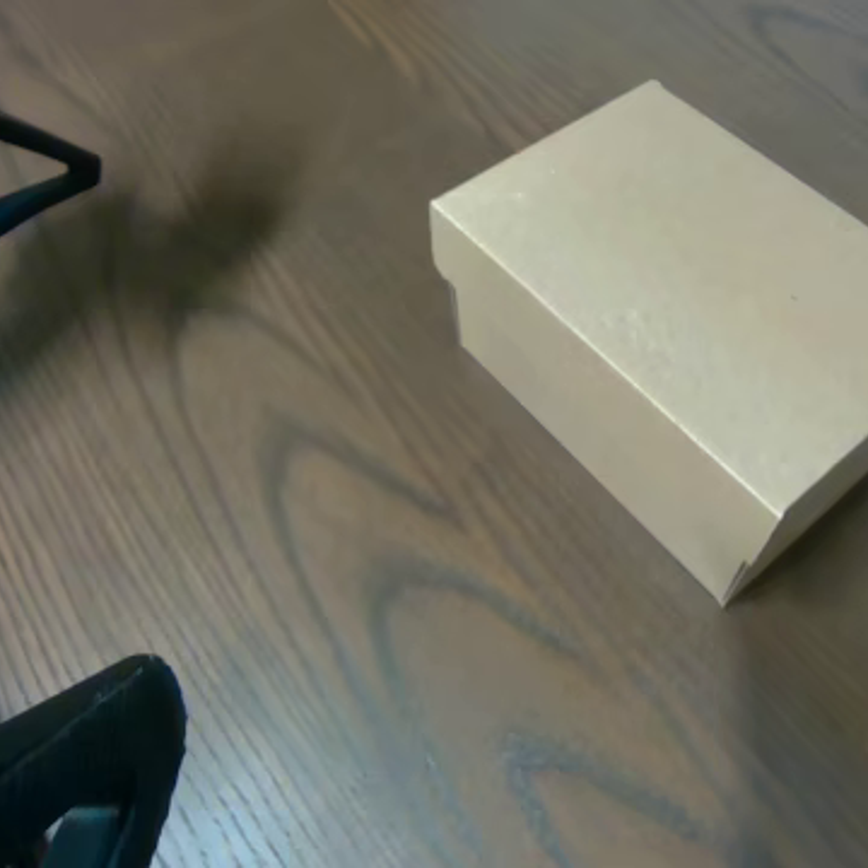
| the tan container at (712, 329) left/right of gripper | right |
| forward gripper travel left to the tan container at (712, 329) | 0.214 m |
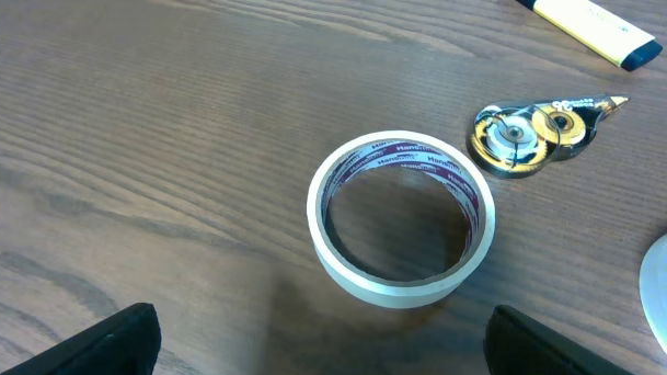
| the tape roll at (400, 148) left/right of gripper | right |
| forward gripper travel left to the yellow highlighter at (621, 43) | 0.179 m |
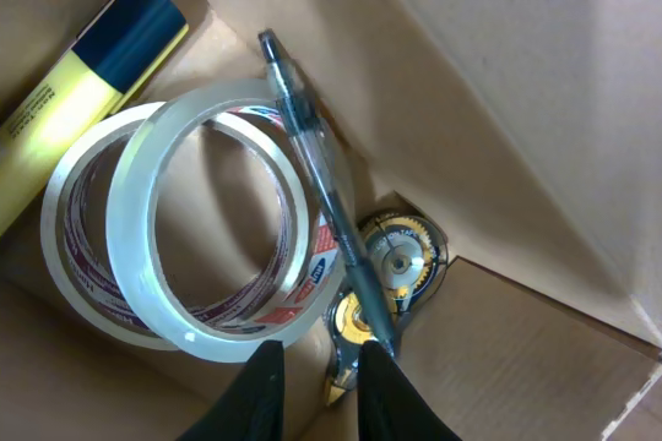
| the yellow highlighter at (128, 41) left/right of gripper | left |
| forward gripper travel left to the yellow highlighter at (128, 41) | 0.068 m |
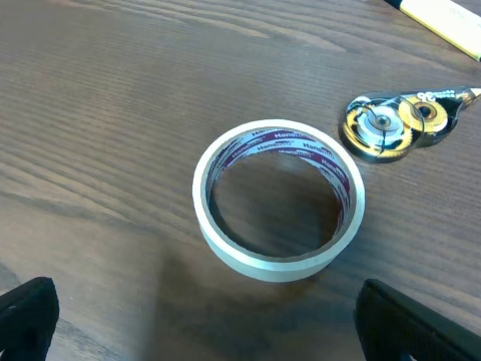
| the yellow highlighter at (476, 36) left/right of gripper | right |
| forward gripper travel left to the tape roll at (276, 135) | 0.119 m |
